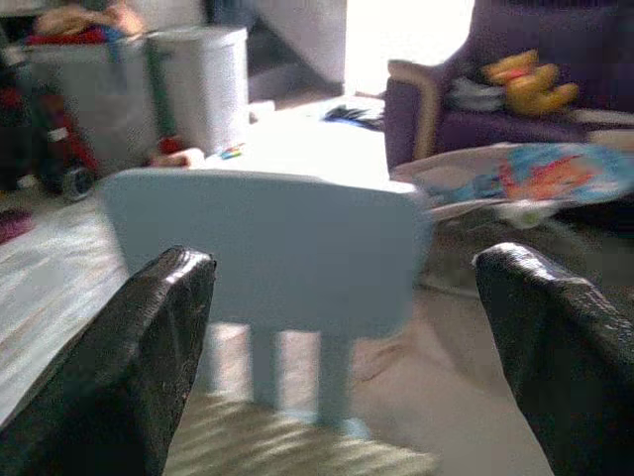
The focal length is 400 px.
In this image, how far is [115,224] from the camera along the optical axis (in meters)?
0.435

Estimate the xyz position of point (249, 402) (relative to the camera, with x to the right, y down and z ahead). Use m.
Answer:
(-0.087, 0.210, 0.499)

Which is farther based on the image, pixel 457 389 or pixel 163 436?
pixel 457 389

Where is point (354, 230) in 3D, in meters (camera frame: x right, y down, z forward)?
(0.035, -0.004, 0.395)

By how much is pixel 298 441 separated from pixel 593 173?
3.190ft

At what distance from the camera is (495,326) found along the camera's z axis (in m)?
0.096

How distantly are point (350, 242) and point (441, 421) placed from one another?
22.55 inches

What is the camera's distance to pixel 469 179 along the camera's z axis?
3.933 ft

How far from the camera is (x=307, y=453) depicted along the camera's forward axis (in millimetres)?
447

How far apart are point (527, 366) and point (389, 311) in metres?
0.342

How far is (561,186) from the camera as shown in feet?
3.341

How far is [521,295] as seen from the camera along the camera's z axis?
0.267 feet

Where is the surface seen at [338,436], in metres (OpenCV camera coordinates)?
(0.023, 0.237, 0.466)

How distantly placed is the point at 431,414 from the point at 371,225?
1.896ft

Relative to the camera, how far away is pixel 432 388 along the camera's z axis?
841 mm

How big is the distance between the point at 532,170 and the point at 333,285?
943mm

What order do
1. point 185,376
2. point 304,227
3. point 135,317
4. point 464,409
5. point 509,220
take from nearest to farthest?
point 135,317 < point 185,376 < point 304,227 < point 464,409 < point 509,220

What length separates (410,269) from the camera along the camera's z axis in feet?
1.310

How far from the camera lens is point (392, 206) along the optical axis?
15.10 inches

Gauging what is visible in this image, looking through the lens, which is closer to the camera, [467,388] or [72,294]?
[467,388]

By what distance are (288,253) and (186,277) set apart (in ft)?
1.075

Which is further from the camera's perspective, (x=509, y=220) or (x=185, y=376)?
(x=509, y=220)

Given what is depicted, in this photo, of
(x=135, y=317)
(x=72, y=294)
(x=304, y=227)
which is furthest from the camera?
(x=72, y=294)
